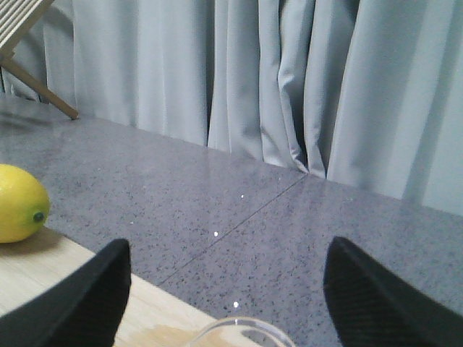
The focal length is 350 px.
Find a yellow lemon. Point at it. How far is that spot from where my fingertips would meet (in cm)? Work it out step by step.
Where the fingertips would meet: at (236, 261), depth ~ 11.7 cm
Yellow lemon: at (19, 202), depth ~ 27.9 cm
Ahead = object depth - fingertip depth = 27.9 - 11.7 = 16.2 cm
Right of the fingertips ~ -16.8 cm
Down from the fingertips ~ -0.4 cm
Distance = sqrt(ahead**2 + right**2 + down**2) = sqrt(16.2**2 + (-16.8)**2 + (-0.4)**2) = 23.3 cm
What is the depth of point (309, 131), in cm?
52.4
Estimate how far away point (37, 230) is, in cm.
32.7
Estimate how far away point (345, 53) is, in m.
0.485
